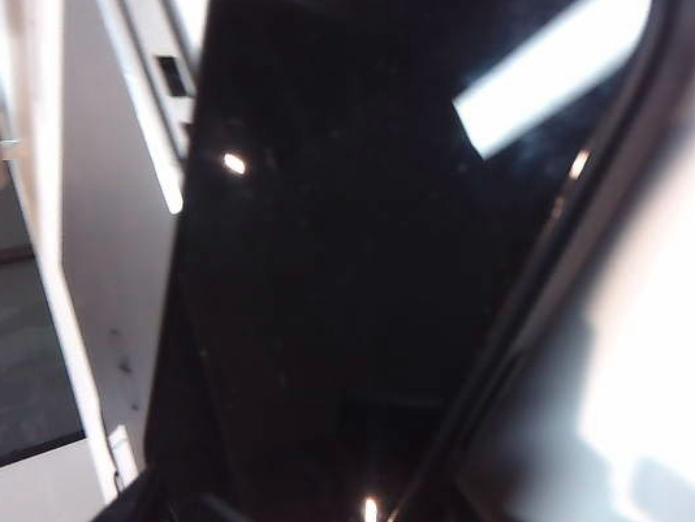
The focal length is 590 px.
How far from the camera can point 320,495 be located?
4.13 inches

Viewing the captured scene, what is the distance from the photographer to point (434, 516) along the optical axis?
0.311 feet

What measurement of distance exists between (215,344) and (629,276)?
0.083 metres

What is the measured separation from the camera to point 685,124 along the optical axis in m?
0.060

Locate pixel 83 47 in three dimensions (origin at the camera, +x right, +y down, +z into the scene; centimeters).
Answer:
(-8.2, -6.7, 18.7)

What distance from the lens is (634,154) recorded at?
2.49 inches

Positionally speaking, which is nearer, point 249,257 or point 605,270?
point 605,270

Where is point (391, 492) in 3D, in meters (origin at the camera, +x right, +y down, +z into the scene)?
(0.007, 0.035, 0.091)

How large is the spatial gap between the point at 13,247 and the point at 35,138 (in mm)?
2171

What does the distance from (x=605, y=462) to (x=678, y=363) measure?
0.74 inches

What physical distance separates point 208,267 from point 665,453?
0.085 metres

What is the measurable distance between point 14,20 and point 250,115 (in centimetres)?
43.8

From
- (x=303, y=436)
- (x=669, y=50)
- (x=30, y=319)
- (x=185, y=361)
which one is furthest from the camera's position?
(x=30, y=319)

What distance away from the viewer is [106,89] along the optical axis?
178 millimetres

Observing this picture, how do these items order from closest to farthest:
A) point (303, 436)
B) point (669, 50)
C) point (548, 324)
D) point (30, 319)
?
point (669, 50)
point (548, 324)
point (303, 436)
point (30, 319)

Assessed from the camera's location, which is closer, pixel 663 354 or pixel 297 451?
pixel 663 354

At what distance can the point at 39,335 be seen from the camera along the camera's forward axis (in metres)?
2.318

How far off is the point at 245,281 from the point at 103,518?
0.045 m

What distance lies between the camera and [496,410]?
0.307ft

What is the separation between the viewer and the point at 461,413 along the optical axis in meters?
0.078

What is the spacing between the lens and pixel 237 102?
10.0 centimetres

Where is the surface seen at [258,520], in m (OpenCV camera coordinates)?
(-0.019, 0.054, 0.124)

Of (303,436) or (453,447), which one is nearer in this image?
(453,447)
